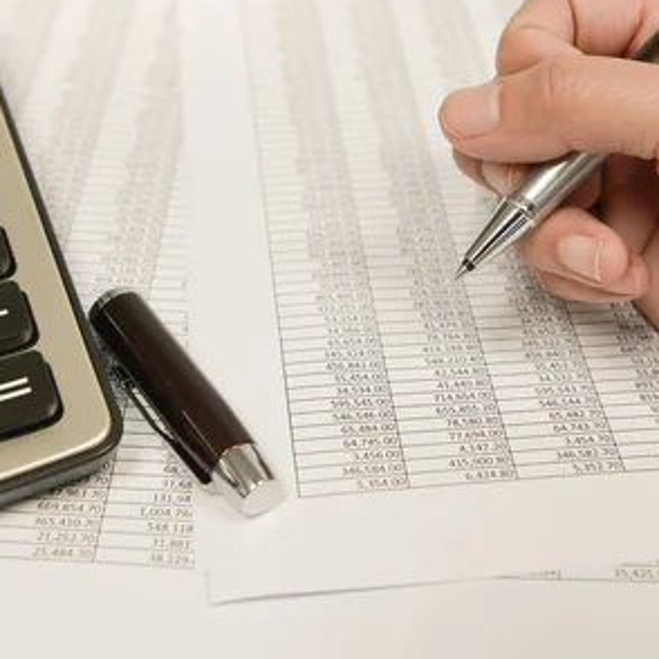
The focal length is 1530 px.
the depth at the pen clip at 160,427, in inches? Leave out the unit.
11.2

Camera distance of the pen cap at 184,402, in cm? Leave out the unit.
28.2

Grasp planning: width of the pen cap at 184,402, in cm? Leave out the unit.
1.1

